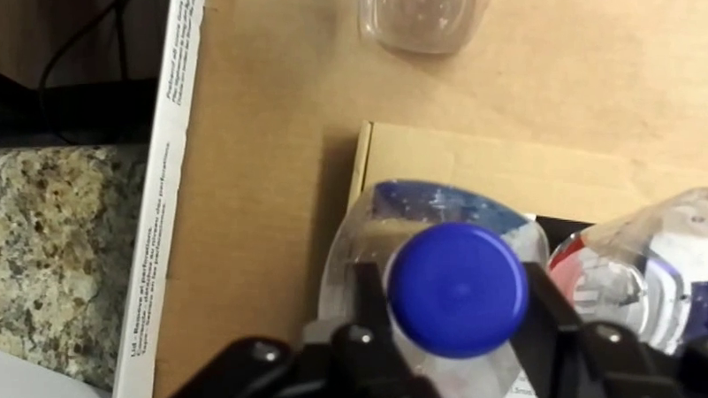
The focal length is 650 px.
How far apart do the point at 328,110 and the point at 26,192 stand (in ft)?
0.573

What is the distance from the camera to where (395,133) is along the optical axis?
0.327 metres

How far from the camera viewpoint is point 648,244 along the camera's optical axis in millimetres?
195

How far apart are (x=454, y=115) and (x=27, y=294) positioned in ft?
0.830

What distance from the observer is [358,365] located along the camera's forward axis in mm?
115

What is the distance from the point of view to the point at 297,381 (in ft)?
0.393

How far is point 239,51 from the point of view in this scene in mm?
363

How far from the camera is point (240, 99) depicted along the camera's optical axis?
0.359 metres

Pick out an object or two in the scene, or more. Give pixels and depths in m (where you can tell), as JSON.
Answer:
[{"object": "shallow cardboard tray", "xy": [259, 88], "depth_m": 0.359}, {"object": "clear water bottle", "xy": [458, 289]}]

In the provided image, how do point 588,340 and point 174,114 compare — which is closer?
point 588,340

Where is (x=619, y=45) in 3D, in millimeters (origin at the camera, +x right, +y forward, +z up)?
(140, 355, 80)

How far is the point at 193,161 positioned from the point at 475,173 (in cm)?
15.1

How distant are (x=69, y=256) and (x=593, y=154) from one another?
280 millimetres

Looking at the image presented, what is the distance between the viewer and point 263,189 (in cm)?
35.0

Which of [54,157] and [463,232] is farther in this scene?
[54,157]

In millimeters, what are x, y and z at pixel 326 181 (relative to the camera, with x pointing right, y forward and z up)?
(-15, 350, 9)

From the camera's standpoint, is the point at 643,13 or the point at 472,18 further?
the point at 643,13

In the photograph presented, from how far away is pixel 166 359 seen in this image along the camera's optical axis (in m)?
0.338
